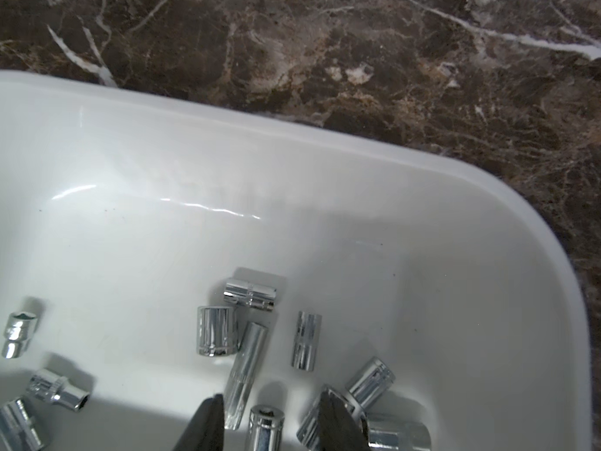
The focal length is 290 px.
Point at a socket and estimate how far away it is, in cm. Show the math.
Position in the image: (264, 439)
Edge pixels: (247, 438), (280, 441)
Span in the image = sqrt((280 - 247)**2 + (441 - 438)**2) = 33 px
True span ~ 1.5 cm
Depth = focal length * true span / span in the image = 290 * 1.5 / 33 = 13.2 cm
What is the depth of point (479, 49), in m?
0.18
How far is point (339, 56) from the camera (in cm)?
17.8
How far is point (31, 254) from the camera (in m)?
0.15
